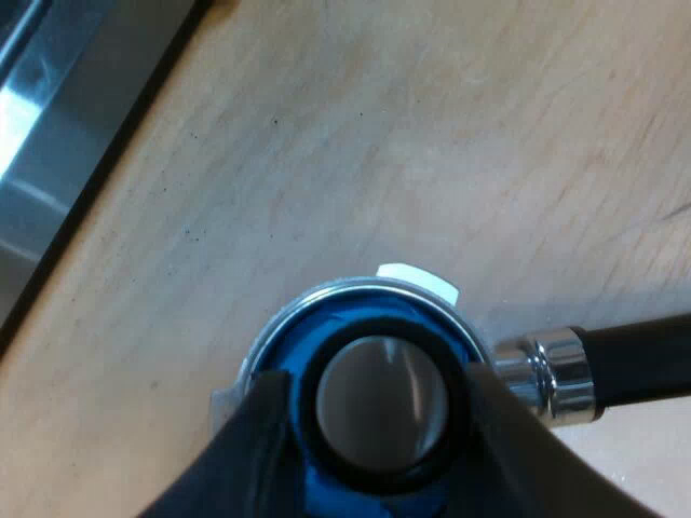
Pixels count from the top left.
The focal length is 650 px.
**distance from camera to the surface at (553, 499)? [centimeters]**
7.5 cm

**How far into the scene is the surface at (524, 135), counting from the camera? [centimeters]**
20.4 cm

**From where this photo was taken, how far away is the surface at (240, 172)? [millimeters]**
206 mm

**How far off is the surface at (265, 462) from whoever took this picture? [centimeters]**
8.9 cm

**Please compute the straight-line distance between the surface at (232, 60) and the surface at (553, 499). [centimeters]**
17.7 cm

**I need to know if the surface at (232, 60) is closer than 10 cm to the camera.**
no

